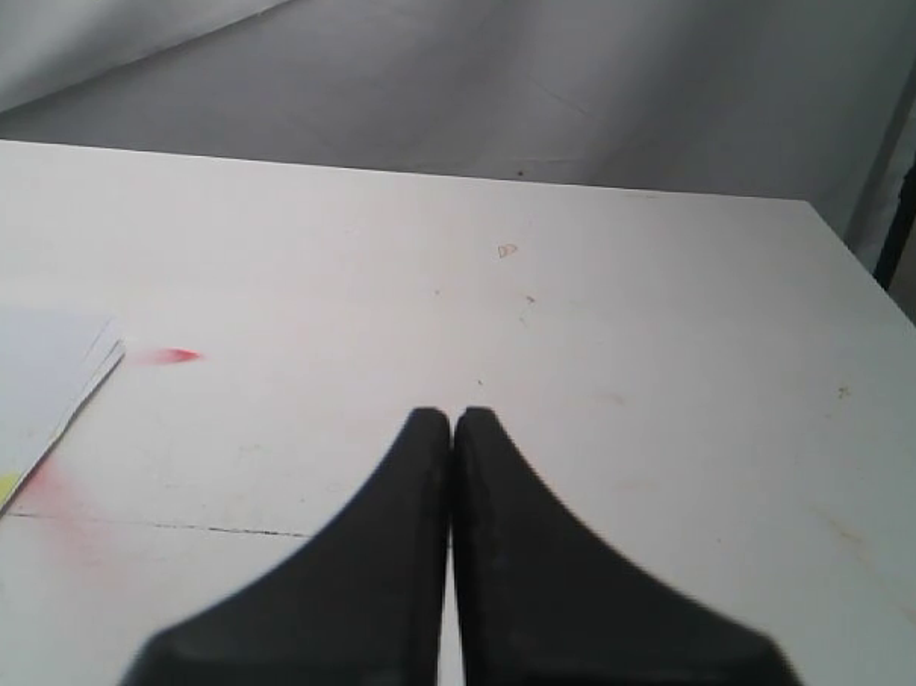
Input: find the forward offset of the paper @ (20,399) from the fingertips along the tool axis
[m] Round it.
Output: 0.25
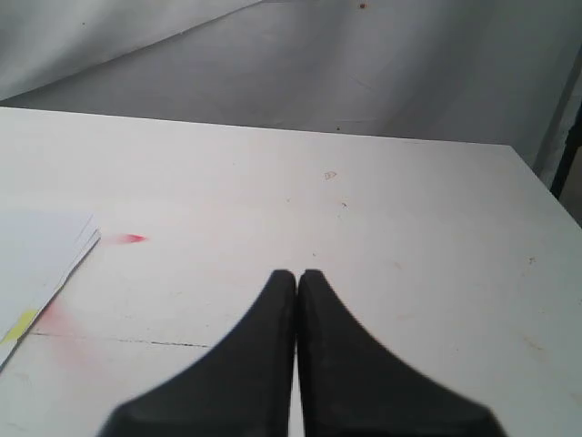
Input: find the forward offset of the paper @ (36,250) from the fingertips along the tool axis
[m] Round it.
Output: 0.26
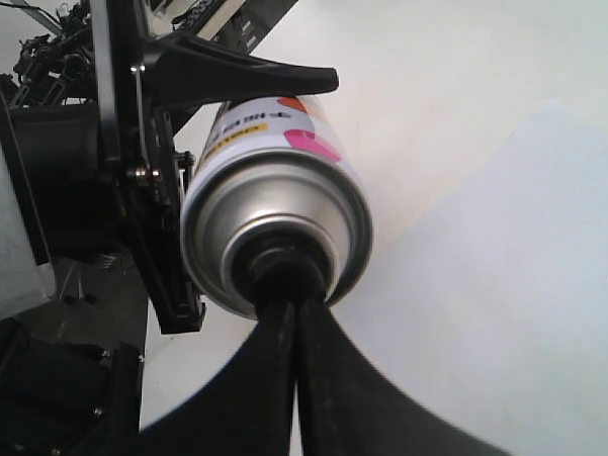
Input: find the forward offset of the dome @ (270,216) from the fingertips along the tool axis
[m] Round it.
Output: 0.02
